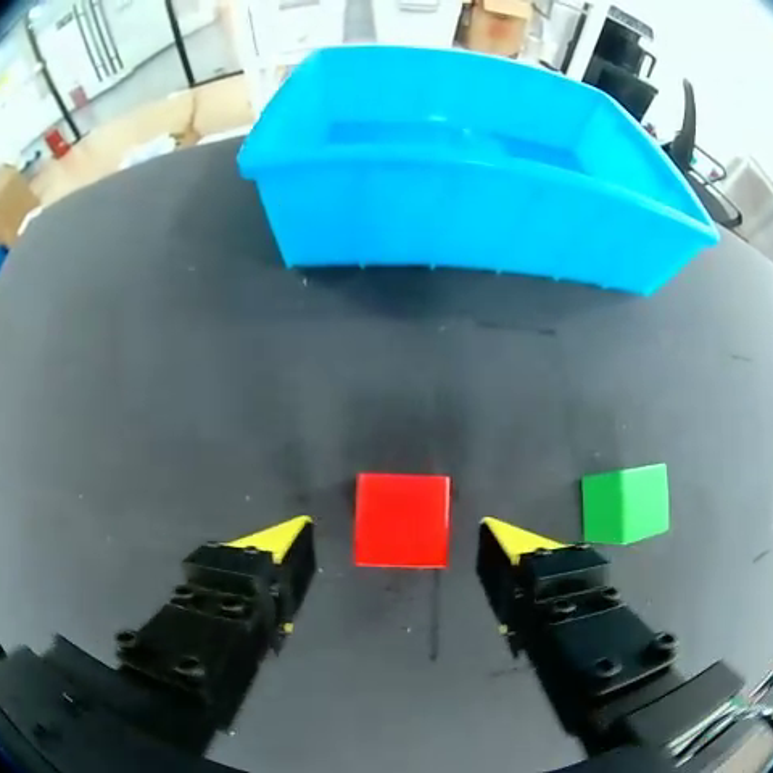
Input: If the camera were pointing due south, would the green cube located at (627, 508) be west or east of the red cube located at (401, 532)?
Output: west
Input: Reading across the image the way English is read, which one comes earlier, the red cube located at (401, 532) or the green cube located at (627, 508)?
Output: the red cube
